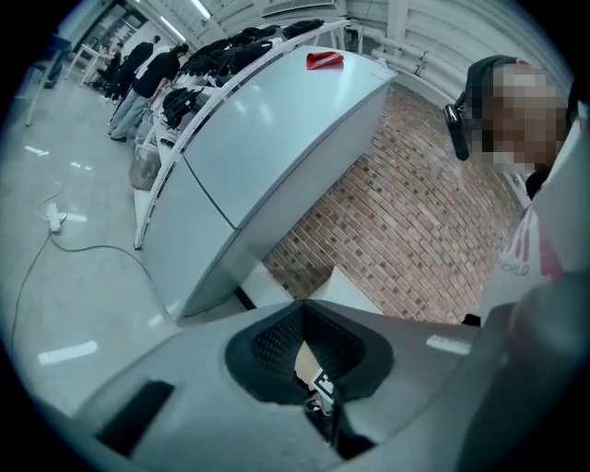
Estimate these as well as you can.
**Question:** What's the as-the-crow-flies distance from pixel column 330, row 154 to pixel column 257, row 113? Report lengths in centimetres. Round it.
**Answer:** Roughly 32 centimeters

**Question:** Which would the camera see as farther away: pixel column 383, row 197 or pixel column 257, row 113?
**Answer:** Pixel column 383, row 197

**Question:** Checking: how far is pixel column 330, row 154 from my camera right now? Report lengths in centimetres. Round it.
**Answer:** Roughly 51 centimeters

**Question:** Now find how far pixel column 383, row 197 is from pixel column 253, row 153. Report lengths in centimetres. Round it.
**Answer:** Roughly 85 centimeters

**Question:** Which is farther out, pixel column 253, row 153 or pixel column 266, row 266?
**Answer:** Pixel column 266, row 266

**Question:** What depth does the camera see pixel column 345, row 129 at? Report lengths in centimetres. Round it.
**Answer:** Roughly 42 centimeters

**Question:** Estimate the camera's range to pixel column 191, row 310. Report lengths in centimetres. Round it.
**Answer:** Roughly 57 centimeters

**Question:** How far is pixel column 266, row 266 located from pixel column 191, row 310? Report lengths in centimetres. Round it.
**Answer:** Roughly 58 centimeters

